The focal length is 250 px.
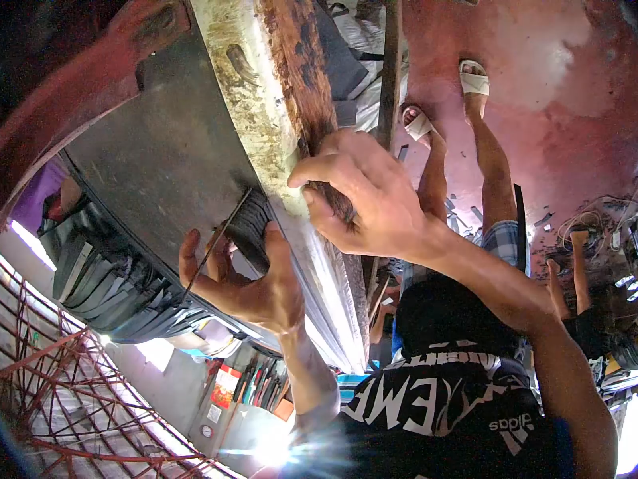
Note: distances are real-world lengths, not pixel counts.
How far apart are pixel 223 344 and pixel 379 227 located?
144.6cm

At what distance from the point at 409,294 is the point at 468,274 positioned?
308 mm

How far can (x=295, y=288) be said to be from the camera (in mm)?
218

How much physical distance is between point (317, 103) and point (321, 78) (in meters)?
0.026

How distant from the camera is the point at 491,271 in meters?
0.215

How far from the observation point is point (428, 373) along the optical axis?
25.1 centimetres

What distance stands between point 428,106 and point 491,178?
425 millimetres

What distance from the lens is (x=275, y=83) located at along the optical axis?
128 mm

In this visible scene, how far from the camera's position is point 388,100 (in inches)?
17.16

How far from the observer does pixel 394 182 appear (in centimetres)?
17.8

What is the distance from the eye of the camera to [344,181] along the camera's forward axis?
0.155 metres

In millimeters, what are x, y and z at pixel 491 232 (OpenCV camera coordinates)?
(381, -16, 447)

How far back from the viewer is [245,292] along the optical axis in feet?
0.669

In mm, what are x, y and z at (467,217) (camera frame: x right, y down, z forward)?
(802, -120, 1152)

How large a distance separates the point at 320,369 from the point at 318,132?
28.6 cm

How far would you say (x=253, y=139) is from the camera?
0.163 meters

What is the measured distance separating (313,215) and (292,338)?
0.430 ft

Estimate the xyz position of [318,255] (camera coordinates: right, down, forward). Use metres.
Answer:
(-0.001, 0.018, 0.284)
